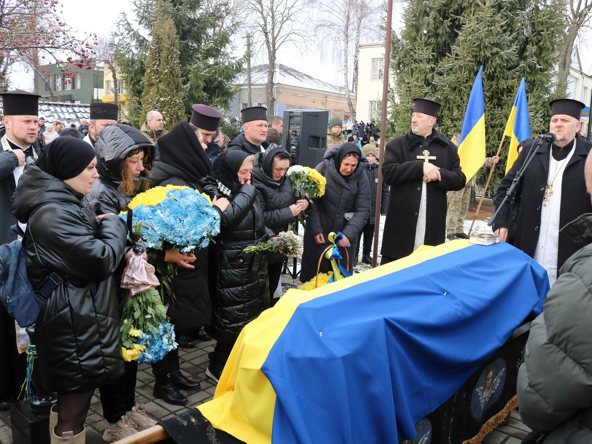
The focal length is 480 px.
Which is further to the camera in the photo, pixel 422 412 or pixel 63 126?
pixel 63 126

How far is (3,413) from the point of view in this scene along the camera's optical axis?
11.4ft

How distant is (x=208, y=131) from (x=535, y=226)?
3.26 meters

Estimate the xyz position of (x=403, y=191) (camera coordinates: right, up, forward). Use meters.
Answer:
(1.11, 0.32, 4.86)

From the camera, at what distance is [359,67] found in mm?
41079

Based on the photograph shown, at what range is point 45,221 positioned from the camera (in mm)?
2302

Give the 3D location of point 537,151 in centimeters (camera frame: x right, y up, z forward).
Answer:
(205, 60, 401)

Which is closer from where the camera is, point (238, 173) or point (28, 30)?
point (238, 173)

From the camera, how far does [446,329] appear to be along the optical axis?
2.34 metres

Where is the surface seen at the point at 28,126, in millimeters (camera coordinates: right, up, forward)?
(-2062, 740, 3713)

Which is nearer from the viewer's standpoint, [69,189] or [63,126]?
[69,189]

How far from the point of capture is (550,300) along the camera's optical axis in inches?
61.3

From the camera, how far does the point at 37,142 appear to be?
419cm

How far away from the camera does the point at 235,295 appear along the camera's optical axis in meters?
3.80

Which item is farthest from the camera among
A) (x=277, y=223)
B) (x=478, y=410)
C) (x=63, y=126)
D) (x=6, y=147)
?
(x=63, y=126)

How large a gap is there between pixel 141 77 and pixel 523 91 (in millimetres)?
14024

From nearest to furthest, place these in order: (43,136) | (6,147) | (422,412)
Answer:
(422,412)
(6,147)
(43,136)

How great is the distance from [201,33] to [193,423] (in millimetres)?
16307

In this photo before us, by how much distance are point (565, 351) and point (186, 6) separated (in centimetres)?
1695

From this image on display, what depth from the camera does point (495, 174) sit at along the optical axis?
11.6 metres

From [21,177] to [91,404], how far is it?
2.01 metres

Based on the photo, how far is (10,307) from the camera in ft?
8.41

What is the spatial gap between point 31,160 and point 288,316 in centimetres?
164
